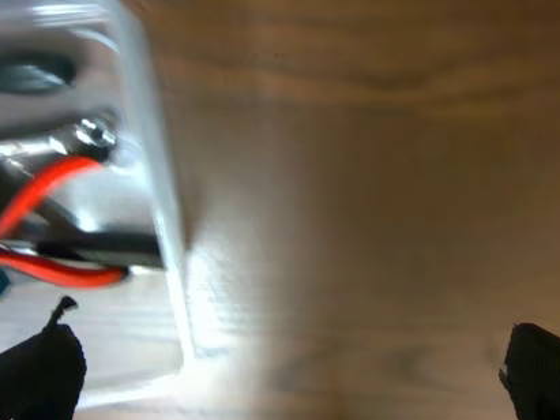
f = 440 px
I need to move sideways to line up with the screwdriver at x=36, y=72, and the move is 13 centimetres to the left.
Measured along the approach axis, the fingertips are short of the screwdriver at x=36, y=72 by 16 centimetres.
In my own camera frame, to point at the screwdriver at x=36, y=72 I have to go up.
